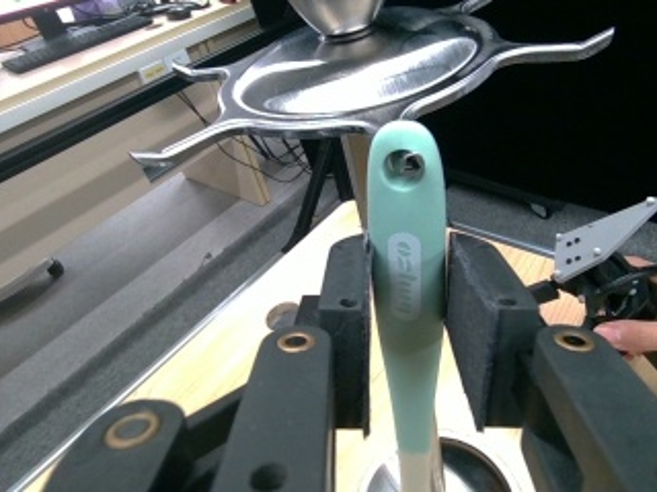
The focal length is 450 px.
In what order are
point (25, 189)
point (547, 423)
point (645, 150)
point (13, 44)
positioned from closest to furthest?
point (547, 423) < point (645, 150) < point (25, 189) < point (13, 44)

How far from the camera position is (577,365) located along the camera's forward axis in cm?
6.0

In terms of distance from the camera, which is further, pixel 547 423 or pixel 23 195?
pixel 23 195

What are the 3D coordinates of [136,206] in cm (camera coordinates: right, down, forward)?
(-88.8, -18.7, 214.7)

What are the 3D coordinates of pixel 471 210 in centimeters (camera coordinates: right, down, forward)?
(55.4, -13.9, 168.6)

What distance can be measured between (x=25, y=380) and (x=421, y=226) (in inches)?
68.48

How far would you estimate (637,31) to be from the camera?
3.352 ft

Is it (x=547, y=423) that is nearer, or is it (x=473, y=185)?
(x=547, y=423)

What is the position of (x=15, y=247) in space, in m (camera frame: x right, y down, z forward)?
(-0.865, 0.003, 1.301)

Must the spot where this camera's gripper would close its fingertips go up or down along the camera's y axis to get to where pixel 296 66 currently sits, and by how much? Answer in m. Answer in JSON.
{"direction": "up", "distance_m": 0.055}

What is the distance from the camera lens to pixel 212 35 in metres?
1.495

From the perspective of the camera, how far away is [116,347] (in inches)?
58.81

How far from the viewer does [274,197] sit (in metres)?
1.956

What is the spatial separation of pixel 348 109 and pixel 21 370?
1.777 meters

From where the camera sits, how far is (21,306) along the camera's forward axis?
1764mm

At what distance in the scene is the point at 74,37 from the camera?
1467 mm

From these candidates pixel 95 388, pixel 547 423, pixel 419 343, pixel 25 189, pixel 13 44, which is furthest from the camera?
pixel 13 44

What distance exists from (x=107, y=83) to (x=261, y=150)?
0.956 m

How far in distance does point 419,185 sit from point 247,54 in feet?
4.294

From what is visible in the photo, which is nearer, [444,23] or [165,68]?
[444,23]

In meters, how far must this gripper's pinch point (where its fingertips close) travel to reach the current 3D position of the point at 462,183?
1.801

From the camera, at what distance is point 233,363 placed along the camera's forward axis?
1.820 ft

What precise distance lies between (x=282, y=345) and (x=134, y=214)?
2203 millimetres

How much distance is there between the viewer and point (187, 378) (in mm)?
555

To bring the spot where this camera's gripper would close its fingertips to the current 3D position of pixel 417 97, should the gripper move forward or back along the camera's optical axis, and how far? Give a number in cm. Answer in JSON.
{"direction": "back", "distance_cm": 2.8}

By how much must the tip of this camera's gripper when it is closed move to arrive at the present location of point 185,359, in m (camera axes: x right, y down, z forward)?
(-0.197, 0.137, 0.466)

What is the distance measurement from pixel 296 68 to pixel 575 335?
0.093 metres
